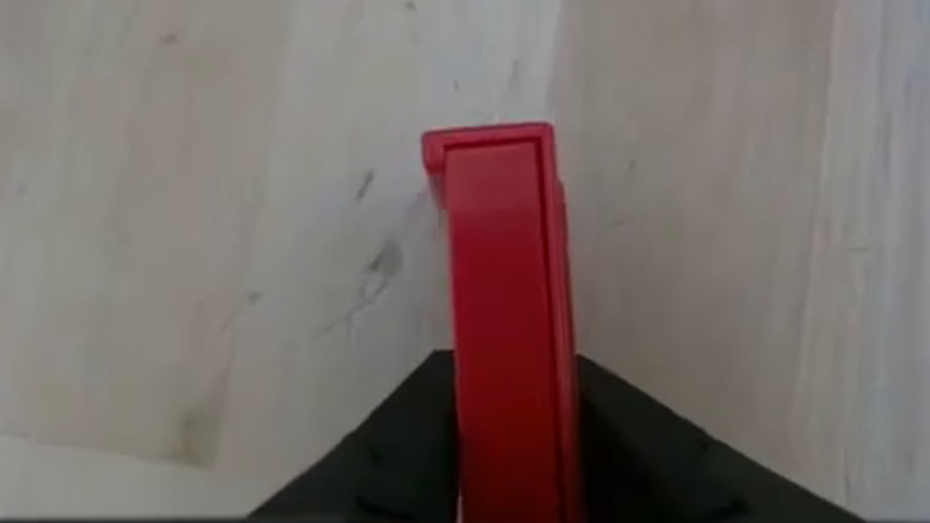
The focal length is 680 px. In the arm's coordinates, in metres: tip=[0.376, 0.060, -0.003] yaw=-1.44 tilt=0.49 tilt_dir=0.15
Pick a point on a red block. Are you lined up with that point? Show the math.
Red block: pixel (509, 345)
Where the gripper would land: (503, 376)
Gap right in the picture ≈ -0.001 m
Gap up in the picture ≈ 0.005 m
Picture right, in the arm's axes = (cos(yaw), sin(yaw)) = (cos(-1.44), sin(-1.44)) = (0.130, -0.991)
Picture up, in the arm's axes = (-sin(yaw), cos(yaw)) = (0.991, 0.130)
Move = gap right × picture right + gap up × picture up = -0.001 × (0.130, -0.991) + 0.005 × (0.991, 0.130) = (0.005, 0.002) m
Goal = tip + move = (0.376, 0.060) + (0.005, 0.002) = (0.381, 0.062) m
Distance to move = √(0.005² + 0.002²) = 0.005 m
Lined up (within 0.02 m)? 0.005 < 0.02, so yes
